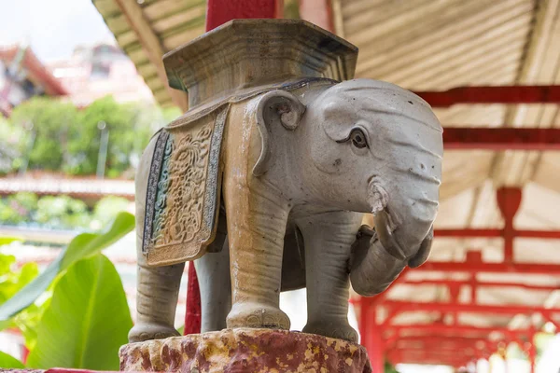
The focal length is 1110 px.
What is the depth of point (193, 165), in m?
1.664
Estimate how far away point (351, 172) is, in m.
1.508
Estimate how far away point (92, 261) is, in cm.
224.8
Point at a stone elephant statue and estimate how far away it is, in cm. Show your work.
Position in the image: (302, 205)
Edge pixels: (129, 337), (434, 116)
Span in pixels = sqrt((434 - 129)**2 + (337 - 116)**2) = 377 px
True span ~ 53.0 cm
Distance from the camera = focal length * true span / span in pixels = 1110 * 53.0 / 377 = 156.0 cm
